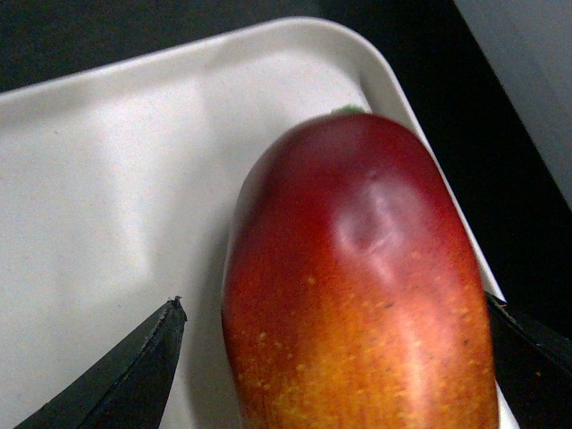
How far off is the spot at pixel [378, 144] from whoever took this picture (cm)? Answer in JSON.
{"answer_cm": 7.8}
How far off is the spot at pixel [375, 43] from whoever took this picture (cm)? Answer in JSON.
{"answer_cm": 13.5}
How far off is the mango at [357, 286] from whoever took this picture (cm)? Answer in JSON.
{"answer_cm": 6.7}
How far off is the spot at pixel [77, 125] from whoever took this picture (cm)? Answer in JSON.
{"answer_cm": 12.5}
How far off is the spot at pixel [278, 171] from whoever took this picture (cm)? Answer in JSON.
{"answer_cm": 8.0}
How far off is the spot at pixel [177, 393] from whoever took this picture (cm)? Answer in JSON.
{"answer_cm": 10.0}
